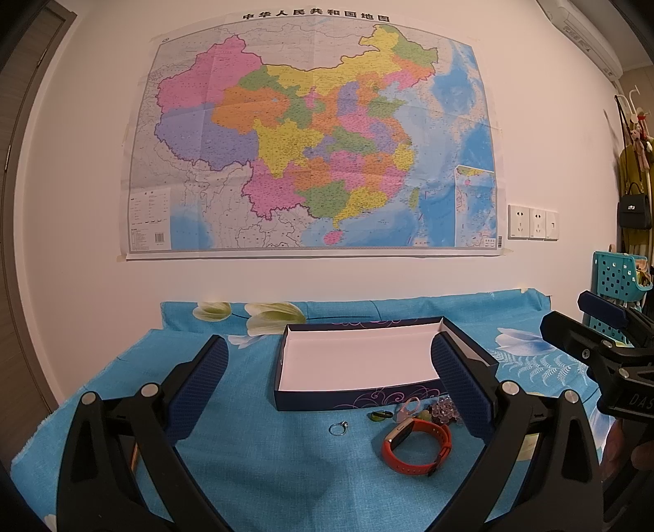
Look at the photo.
[INFO] camera range to pixel (464, 220): 51.2 cm.
[INFO] pixel (259, 277) range from camera: 50.5 cm.
[INFO] lens-to-pixel (197, 272) distance: 49.5 cm.
[INFO] camera-to-pixel (234, 377) distance: 31.2 cm.
